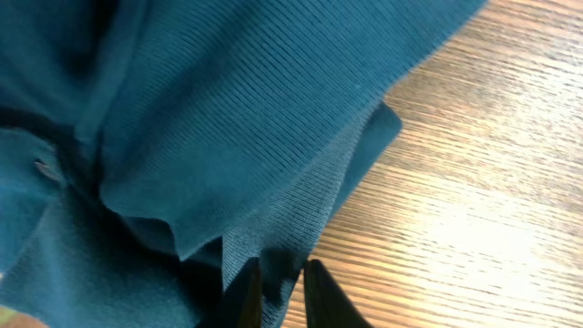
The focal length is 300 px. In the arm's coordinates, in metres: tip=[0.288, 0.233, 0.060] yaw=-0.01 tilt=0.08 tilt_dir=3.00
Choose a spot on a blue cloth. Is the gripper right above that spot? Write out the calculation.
Blue cloth: at (258, 99)
Going straight down, the gripper lands at: (299, 174)
Error right in the image ~ -0.010 m
Error up in the image ~ 0.053 m
Image right, in the arm's axes = (cos(yaw), sin(yaw)) = (cos(-0.01), sin(-0.01)) = (1.000, -0.010)
Image up, in the arm's axes = (-sin(yaw), cos(yaw)) = (0.010, 1.000)
Move = error right * image right + error up * image up = -0.010 * (1.000, -0.010) + 0.053 * (0.010, 1.000) = (-0.009, 0.053) m
New position = tip + move = (0.288, 0.233) + (-0.009, 0.053) = (0.279, 0.286) m
Length of the move = sqrt((-0.009)**2 + 0.053**2) = 0.054 m
Lined up (within 0.02 m)? 0.054 >= 0.02, so no
